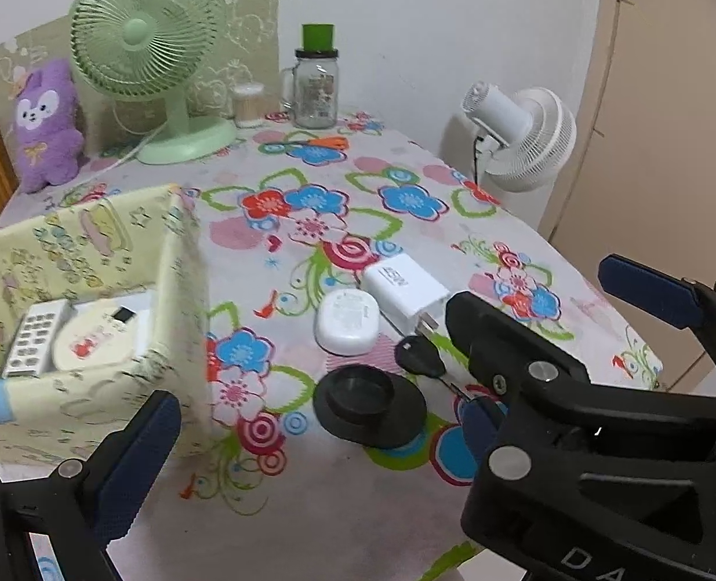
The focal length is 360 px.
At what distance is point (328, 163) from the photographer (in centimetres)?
46.0

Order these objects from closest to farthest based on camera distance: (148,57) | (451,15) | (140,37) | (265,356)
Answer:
1. (265,356)
2. (140,37)
3. (148,57)
4. (451,15)

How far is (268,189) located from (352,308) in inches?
8.89

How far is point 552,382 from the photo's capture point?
6.8cm

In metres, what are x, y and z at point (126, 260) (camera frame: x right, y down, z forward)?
(-0.172, -0.023, 0.225)

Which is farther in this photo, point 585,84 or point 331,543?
point 585,84

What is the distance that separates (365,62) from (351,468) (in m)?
0.747

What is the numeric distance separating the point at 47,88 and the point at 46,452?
22.17 inches

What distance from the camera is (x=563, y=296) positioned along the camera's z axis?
1.029 feet

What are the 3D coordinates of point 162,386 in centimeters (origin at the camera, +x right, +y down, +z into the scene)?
(-7.7, 3.8, 12.2)

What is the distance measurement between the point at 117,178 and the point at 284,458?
46.5 centimetres

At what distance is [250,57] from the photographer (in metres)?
0.539

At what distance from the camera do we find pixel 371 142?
532 millimetres

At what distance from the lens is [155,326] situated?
12.9 centimetres

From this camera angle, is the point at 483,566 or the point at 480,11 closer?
the point at 483,566

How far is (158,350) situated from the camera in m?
0.120

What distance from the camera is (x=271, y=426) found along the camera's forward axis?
202 millimetres

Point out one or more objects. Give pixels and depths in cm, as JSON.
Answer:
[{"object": "remote control", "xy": [35, 337], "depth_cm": 18.3}]
